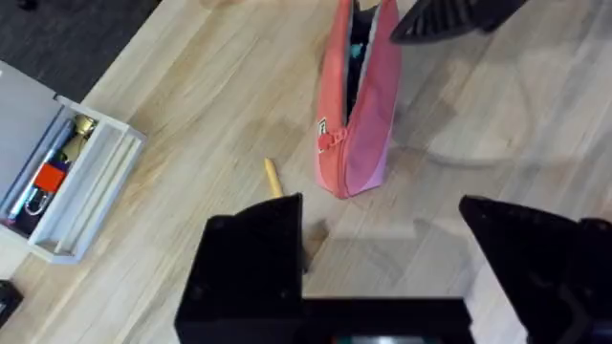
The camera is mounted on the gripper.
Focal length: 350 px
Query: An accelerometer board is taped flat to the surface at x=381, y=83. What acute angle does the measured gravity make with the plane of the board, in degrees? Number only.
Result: 45
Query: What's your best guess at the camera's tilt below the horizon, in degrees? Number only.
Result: 72
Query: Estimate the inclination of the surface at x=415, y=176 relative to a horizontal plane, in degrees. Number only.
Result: 0
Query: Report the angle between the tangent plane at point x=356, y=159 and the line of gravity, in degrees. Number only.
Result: 25
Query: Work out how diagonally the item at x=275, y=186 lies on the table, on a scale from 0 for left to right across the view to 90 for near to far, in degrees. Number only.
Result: 72
